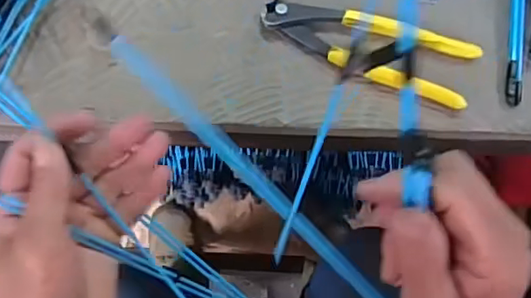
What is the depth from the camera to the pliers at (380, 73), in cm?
41.5
